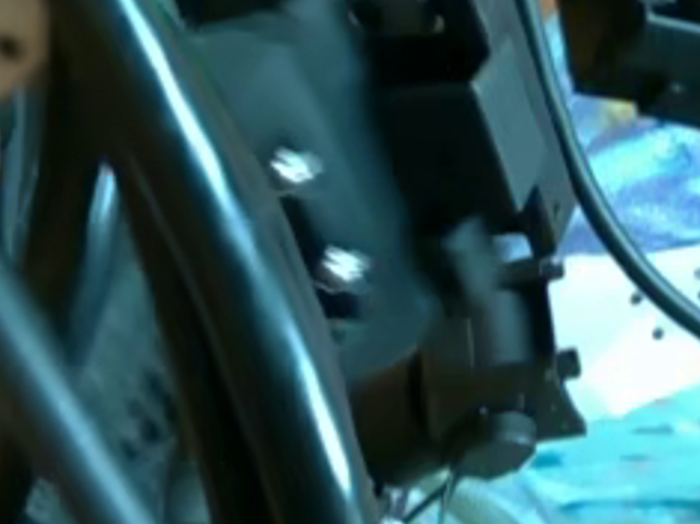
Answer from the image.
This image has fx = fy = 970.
Input: Tell me how far it is between the point at (x=650, y=108) and the point at (x=686, y=168). Use mm. No need to be exact.
Output: Approx. 839 millimetres.
Input: Find the depth of the point at (x=498, y=227). Use mm. No need to be exact.
Output: Approx. 171 millimetres.
Input: Can you tell how much farther the camera is from the point at (x=650, y=108) than from the point at (x=347, y=102) (mm)? No need to be exact.
Output: Approx. 81 millimetres.
Input: how far past the point at (x=507, y=242) is the point at (x=686, y=168), depth-wise
Use mm. No need to be exact.
Output: Approx. 850 millimetres.
Input: Depth reading at the point at (x=525, y=19) (mm)? No need to be exact.
Output: Approx. 167 millimetres.
Input: I'd like the distance from the camera to the point at (x=662, y=174). Use mm. No need to be exact.
Output: Approx. 1035 millimetres.
